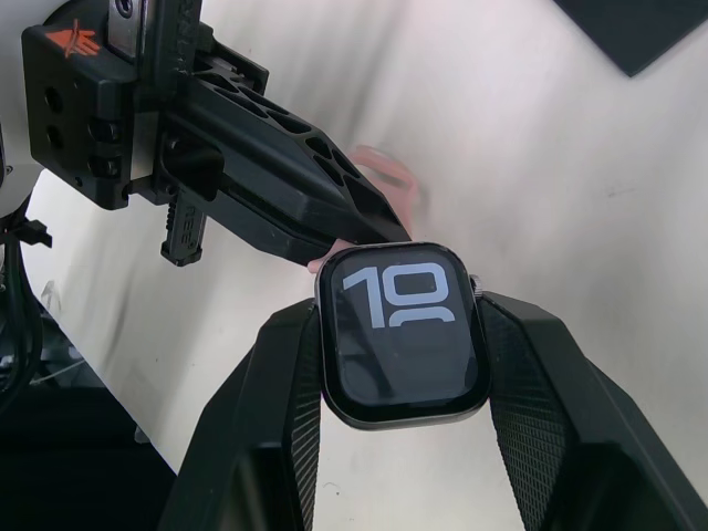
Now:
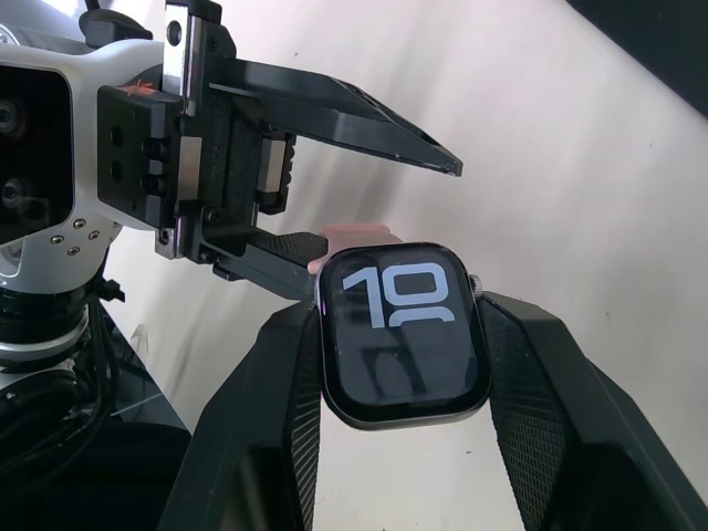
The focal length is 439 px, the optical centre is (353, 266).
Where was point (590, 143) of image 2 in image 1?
[513, 73]
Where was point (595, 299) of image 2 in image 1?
[512, 235]
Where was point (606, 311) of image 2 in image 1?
[522, 247]
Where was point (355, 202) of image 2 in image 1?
hidden
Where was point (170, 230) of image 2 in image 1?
moved
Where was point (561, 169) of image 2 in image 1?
[484, 101]
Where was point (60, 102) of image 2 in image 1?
out of view
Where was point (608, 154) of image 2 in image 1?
[531, 84]
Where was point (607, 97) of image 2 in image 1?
[532, 24]
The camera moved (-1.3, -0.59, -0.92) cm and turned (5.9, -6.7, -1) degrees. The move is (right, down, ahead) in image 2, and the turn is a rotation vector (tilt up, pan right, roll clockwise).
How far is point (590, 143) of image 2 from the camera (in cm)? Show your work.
Match in image 1: (513, 73)
Lens distortion: small
Without the rotation = (513, 73) rotated by (-5.9, 6.7, 1) degrees = (569, 120)
Parallax in y = 120 - 143 = -23 px
Pixels from centre = 120 - 266 = -146 px
Depth = (focal length * move down - pixels from centre * move ahead) / parallax = (439 * (-0.59) - (-146) * (-0.92)) / (-23) = (-259.01 - 134.32) / (-23) = -393.33 / (-23) = 17.1 cm
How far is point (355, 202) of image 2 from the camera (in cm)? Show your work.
Match in image 1: hidden, so can't triangulate
Depth by eye ~ 24.4 cm
